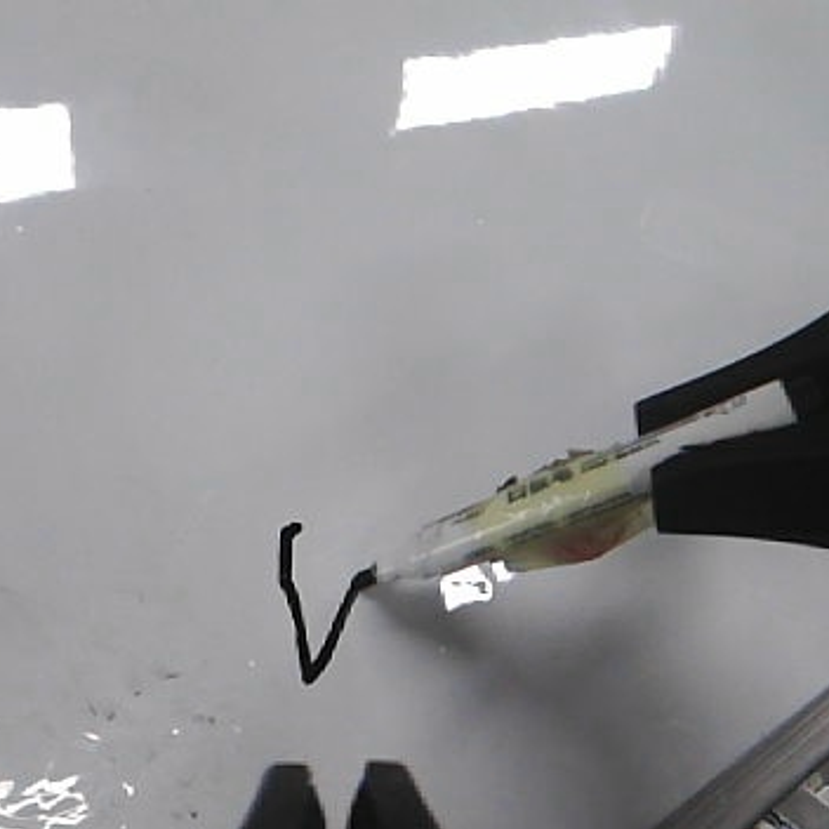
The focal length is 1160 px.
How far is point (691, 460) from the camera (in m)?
0.278
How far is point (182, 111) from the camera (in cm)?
32.4
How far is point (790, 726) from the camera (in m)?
0.420
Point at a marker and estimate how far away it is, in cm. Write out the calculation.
Position in the image: (582, 505)
Endpoints: (569, 457), (609, 550)
Apparent size = √((609 - 569)² + (550 - 457)²) = 101 px
True size ≈ 2.6 cm
Distance = focal length · true size / apparent size = 1160 · 2.6 / 101 = 29.9 cm
